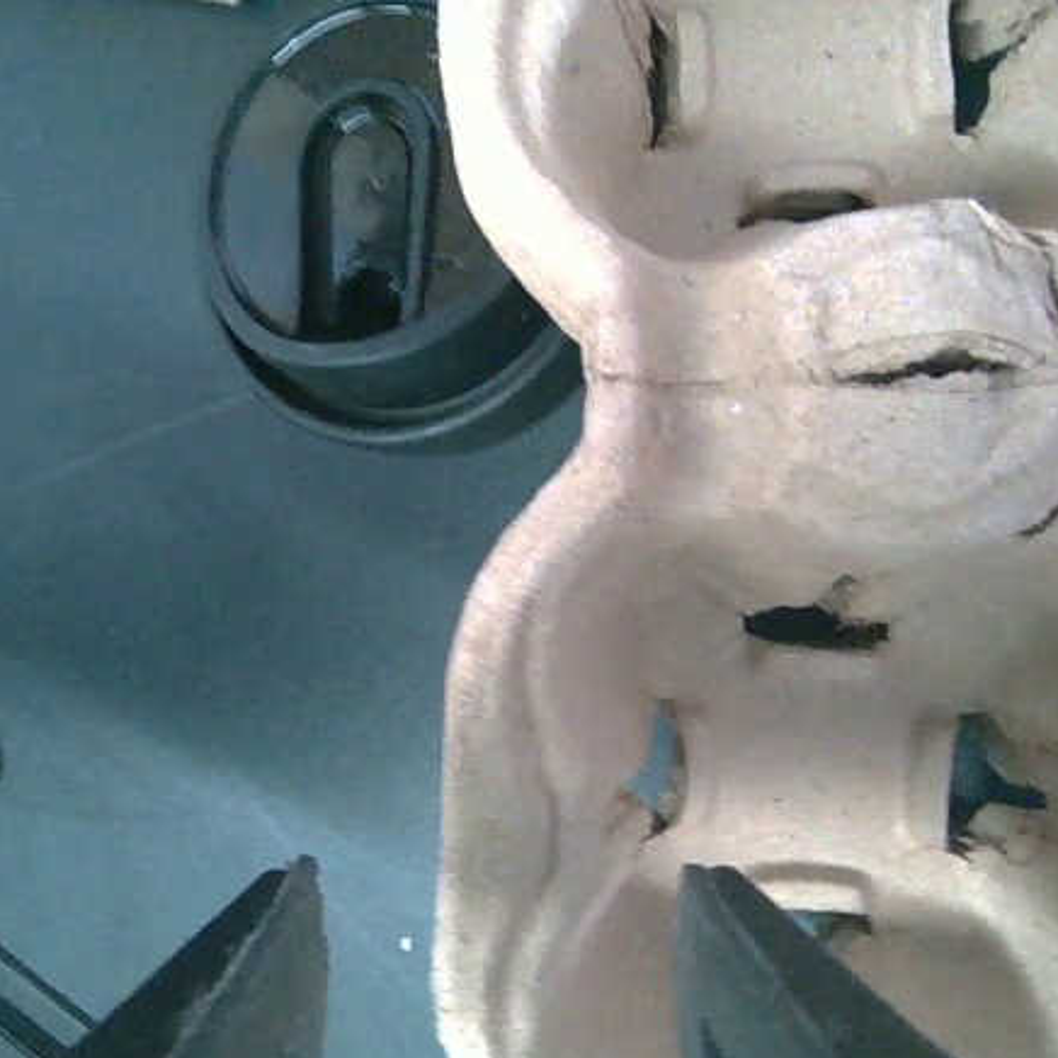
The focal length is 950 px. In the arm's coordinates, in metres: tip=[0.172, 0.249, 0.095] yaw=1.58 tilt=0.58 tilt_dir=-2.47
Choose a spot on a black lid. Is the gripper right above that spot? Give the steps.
Black lid: pixel (367, 302)
Spot straight below the gripper: (556, 866)
Error right in the picture ≈ -0.048 m
Error up in the picture ≈ 0.083 m
Picture right, in the arm's axes = (cos(yaw), sin(yaw)) = (cos(1.58), sin(1.58)) = (-0.009, 1.000)
Picture up, in the arm's axes = (-sin(yaw), cos(yaw)) = (-1.000, -0.009)
Move = error right × picture right + error up × picture up = -0.048 × (-0.009, 1.000) + 0.083 × (-1.000, -0.009) = (-0.083, -0.049) m
New position = tip + move = (0.172, 0.249) + (-0.083, -0.049) = (0.089, 0.200) m
Distance to move = √((-0.083)² + (-0.049)²) = 0.096 m
Lined up (within 0.02 m)? 0.096 ≥ 0.02, so no
